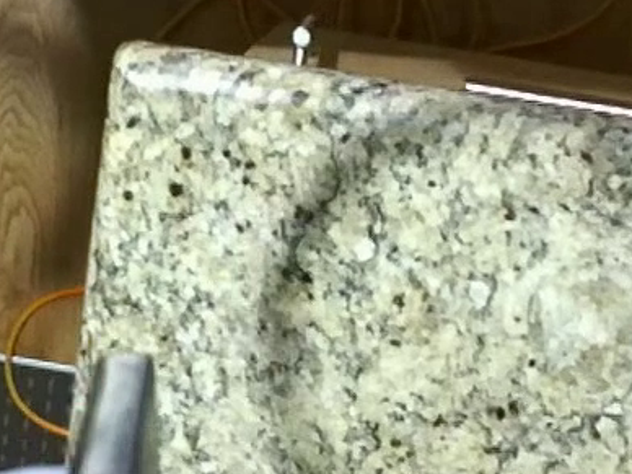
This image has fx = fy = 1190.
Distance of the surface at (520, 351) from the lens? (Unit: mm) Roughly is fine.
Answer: about 548 millimeters
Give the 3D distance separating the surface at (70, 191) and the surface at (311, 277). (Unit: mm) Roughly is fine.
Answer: about 921 millimeters
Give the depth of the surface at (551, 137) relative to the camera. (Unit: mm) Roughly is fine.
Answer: about 525 millimeters
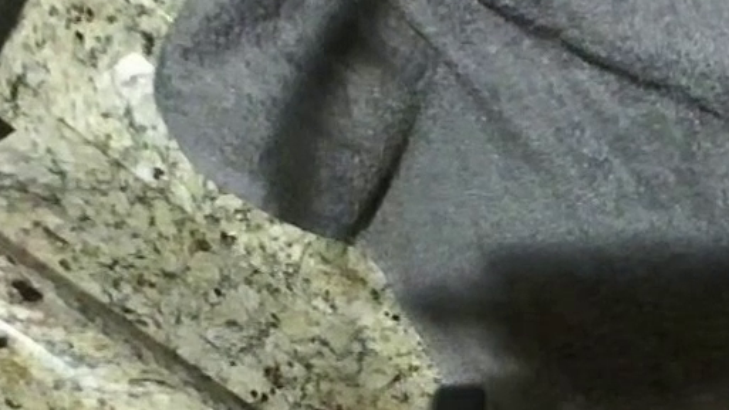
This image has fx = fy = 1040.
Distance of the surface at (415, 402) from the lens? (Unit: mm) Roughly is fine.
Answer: about 487 millimeters
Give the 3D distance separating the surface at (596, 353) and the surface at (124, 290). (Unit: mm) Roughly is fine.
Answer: about 191 millimeters
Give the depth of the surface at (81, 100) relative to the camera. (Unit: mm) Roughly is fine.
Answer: about 477 millimeters
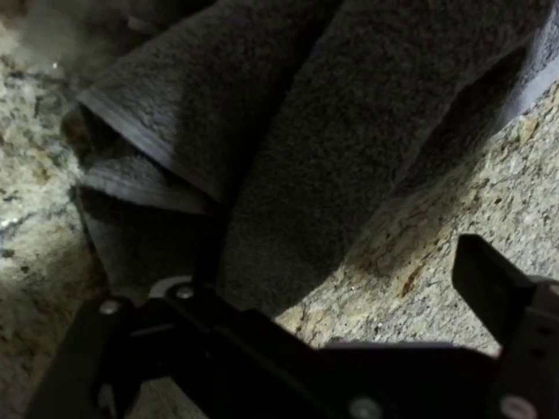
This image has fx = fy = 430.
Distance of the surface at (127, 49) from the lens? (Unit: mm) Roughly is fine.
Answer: about 180 millimeters
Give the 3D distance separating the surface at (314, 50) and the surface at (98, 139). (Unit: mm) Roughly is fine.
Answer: about 100 millimeters
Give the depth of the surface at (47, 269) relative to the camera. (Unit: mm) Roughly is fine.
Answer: about 202 millimeters
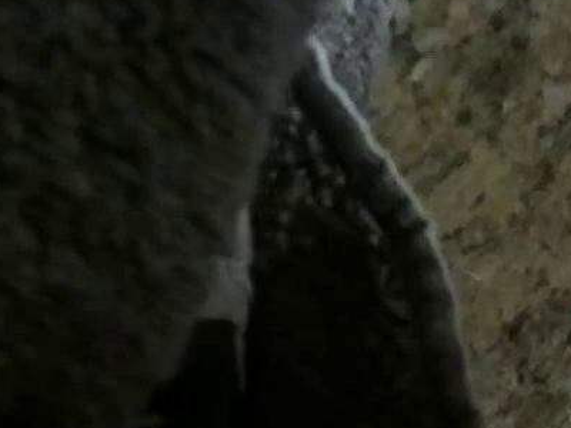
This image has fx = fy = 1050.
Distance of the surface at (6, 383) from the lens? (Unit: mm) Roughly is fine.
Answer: about 123 millimeters
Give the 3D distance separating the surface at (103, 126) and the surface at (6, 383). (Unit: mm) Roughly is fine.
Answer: about 32 millimeters
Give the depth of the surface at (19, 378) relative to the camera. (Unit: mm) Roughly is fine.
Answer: about 123 millimeters
